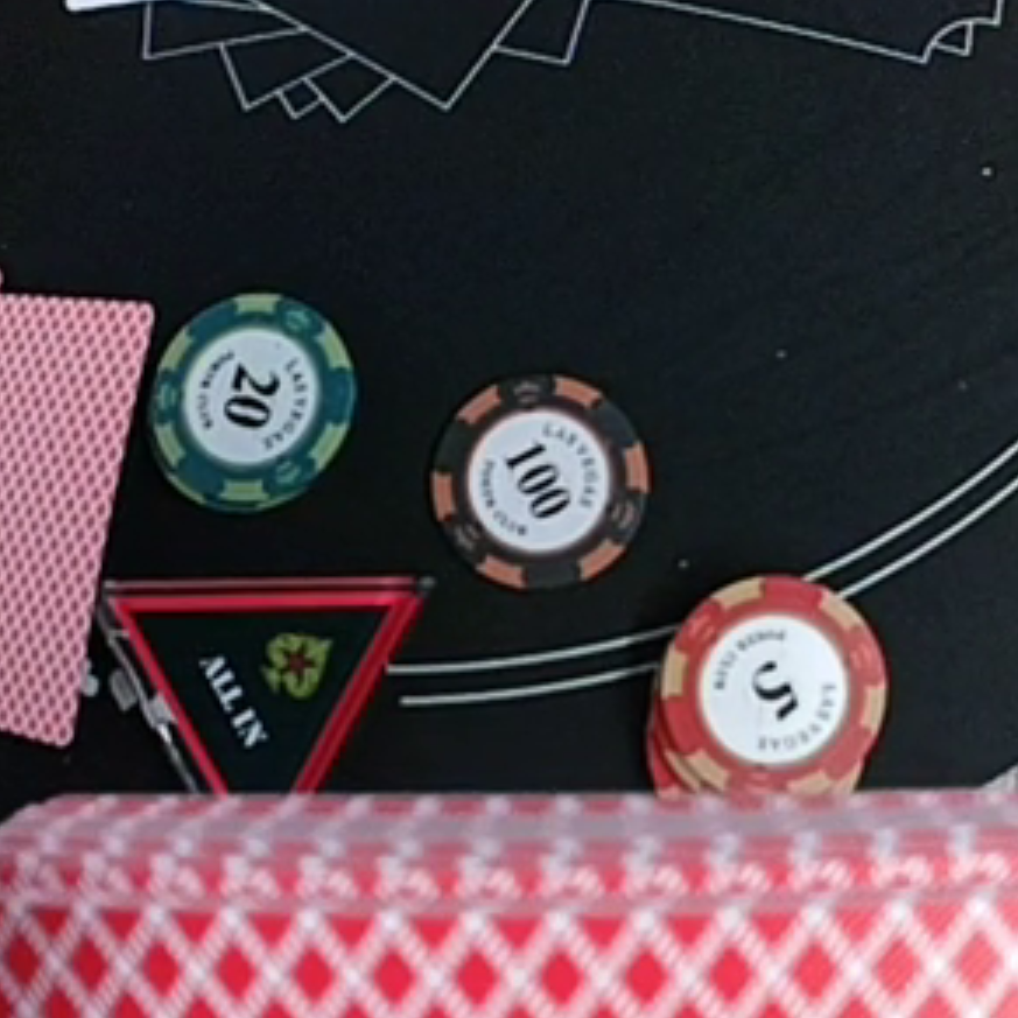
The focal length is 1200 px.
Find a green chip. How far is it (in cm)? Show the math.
Position in the image: (250, 407)
Edge pixels: (253, 295), (253, 512)
Apparent span = 512 - 295 = 217 px
Actual span ~ 4.2 cm
Depth = focal length * actual span / apparent span = 1200 * 4.2 / 217 = 23.2 cm
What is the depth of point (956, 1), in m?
0.214
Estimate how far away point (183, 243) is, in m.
0.230
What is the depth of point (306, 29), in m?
0.227
